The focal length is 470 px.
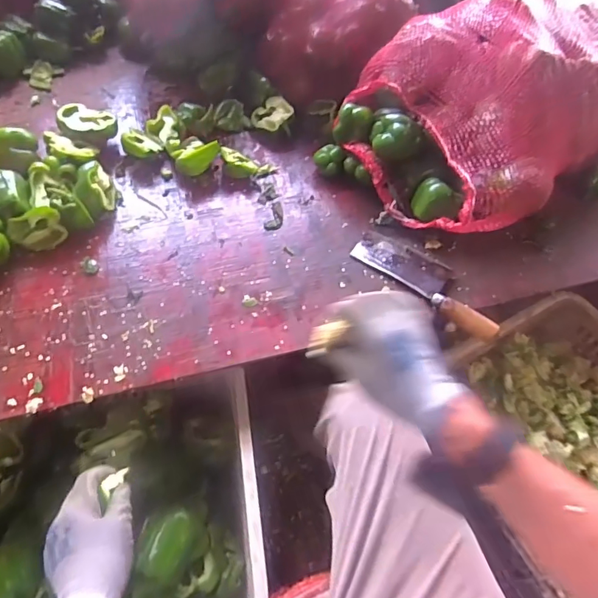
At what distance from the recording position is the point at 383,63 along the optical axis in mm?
848

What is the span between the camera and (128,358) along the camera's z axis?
659mm

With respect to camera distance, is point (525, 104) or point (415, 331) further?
point (525, 104)

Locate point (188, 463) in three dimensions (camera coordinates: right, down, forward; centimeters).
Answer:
(-18.9, 26.7, 82.6)

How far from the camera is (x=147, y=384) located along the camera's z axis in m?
0.648

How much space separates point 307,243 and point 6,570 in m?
0.630

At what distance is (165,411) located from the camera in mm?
868

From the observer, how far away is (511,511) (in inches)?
17.93

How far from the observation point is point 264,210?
2.804 feet

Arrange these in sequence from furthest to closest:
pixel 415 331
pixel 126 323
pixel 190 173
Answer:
pixel 190 173 > pixel 126 323 > pixel 415 331

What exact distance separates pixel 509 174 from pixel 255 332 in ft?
1.572

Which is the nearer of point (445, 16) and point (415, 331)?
point (415, 331)

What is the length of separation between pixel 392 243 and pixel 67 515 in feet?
2.063

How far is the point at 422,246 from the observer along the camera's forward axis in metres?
0.866

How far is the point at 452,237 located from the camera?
0.874 m

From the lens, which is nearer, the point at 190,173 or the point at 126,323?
the point at 126,323

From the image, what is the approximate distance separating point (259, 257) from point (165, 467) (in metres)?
0.382

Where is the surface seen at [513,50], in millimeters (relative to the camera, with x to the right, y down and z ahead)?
(357, -420, 763)

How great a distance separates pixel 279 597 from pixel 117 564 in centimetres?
29.9

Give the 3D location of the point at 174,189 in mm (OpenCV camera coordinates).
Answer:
(-238, -211, 857)

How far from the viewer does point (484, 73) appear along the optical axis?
783 mm

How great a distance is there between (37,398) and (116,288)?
18.8 centimetres

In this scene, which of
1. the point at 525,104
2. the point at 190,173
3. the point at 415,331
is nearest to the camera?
the point at 415,331
